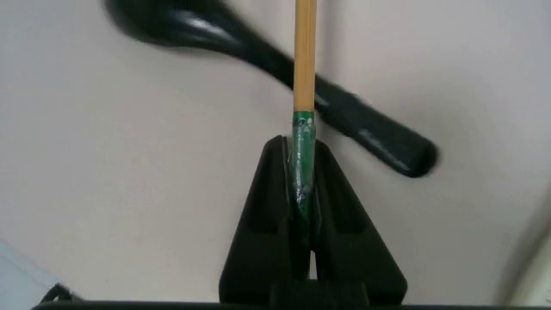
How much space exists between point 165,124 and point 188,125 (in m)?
0.013

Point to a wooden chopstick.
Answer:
(305,52)

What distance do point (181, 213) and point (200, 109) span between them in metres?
0.059

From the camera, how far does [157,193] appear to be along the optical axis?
15.7cm

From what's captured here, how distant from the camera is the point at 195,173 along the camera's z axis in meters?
0.158

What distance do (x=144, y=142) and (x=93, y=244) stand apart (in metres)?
0.062

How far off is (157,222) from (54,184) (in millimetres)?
62

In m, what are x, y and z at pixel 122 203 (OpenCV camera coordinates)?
(-0.084, 0.028, 0.156)

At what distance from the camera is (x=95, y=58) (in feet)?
0.530

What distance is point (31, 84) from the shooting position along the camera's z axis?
159 millimetres

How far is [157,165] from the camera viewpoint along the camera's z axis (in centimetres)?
15.8

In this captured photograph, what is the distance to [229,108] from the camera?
16.0 centimetres

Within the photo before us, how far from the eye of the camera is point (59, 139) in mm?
158

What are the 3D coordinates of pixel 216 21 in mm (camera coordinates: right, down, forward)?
(-26, -59, 127)

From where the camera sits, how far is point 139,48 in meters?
0.162

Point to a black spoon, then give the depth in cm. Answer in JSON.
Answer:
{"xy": [357, 125], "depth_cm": 12.4}
